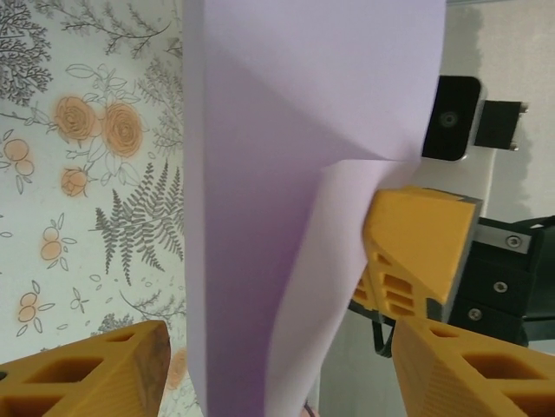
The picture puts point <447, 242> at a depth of 10.3 centimeters.
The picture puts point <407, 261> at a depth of 10.2 centimeters.
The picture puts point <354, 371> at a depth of 73.7 centimeters.
